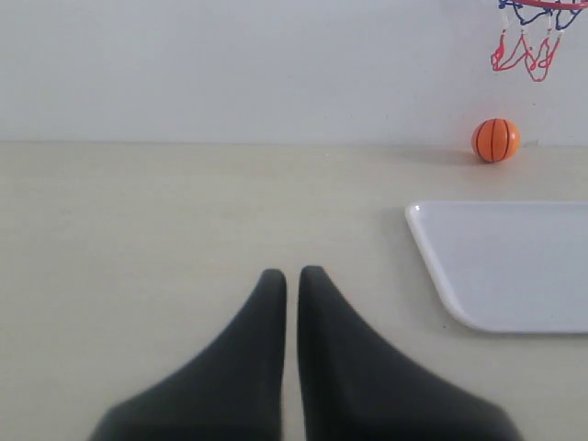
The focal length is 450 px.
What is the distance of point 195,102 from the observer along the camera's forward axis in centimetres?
66.6

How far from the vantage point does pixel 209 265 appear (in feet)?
1.446

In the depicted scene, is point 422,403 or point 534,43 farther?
point 534,43

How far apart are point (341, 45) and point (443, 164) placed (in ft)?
0.730

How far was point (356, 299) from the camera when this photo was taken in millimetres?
403

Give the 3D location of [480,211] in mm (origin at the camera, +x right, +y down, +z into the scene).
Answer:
(219, 13, 527)

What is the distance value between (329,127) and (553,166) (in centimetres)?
32.4

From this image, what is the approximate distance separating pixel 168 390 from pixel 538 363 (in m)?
0.359

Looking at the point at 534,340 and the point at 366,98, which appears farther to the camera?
the point at 366,98

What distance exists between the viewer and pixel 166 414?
5.4 centimetres

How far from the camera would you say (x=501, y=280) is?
42.4 centimetres

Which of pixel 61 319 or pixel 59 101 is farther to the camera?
pixel 59 101

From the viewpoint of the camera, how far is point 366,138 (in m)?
0.699

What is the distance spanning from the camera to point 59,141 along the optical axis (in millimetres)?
702

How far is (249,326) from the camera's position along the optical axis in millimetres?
87

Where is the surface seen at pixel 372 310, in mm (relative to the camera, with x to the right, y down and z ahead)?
(69, 95, 390)

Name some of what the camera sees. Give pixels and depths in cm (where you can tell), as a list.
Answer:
- net [525, 49]
- ball [495, 139]: 63.2 cm

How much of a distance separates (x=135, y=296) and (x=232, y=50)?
0.369m
